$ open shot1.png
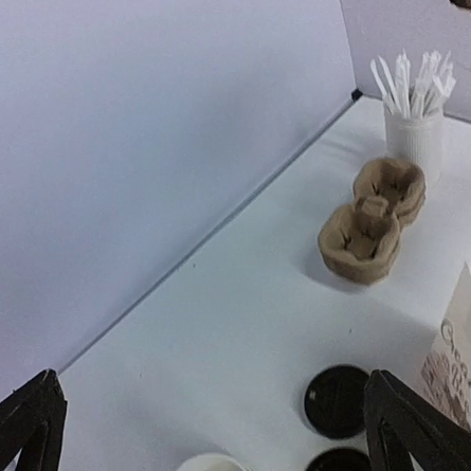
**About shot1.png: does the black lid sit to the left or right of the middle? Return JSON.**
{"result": "right"}

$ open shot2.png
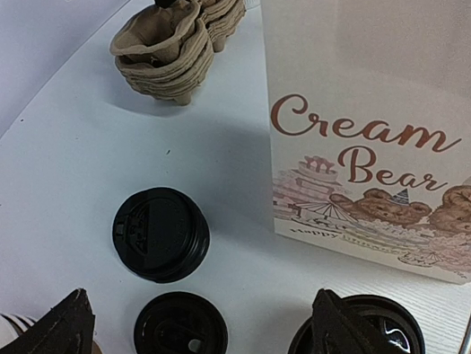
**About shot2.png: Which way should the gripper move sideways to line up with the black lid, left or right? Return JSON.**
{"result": "left"}

